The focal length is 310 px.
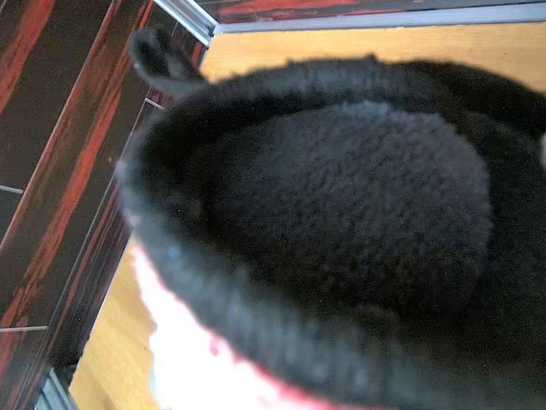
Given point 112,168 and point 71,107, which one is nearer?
point 71,107

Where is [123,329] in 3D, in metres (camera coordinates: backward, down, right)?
(-0.621, 0.204, -0.257)

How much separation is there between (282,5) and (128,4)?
306mm

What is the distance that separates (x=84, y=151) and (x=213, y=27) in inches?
14.03

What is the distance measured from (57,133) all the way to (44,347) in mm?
393

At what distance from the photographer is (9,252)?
2.077 feet

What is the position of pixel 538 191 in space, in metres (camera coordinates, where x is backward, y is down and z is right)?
(-0.055, -0.003, 0.055)

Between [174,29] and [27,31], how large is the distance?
243 millimetres

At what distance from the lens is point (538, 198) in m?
0.06

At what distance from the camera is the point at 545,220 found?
0.05m

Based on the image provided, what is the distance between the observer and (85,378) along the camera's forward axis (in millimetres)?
656

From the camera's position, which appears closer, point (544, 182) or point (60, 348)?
point (544, 182)

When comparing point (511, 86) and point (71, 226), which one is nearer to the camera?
point (511, 86)

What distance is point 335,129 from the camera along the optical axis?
0.06m

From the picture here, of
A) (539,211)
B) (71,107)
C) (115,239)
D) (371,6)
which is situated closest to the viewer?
(539,211)

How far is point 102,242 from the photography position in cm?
73.3

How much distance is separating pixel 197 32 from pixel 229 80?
74.5 centimetres

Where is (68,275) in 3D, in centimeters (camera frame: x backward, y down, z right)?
(-70.8, 12.7, -39.3)

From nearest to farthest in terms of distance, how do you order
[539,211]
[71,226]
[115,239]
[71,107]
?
[539,211]
[71,107]
[71,226]
[115,239]

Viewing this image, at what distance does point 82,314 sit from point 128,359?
223 mm

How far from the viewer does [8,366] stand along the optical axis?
0.68m

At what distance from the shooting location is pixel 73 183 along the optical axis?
66.5 centimetres

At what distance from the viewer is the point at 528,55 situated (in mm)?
278
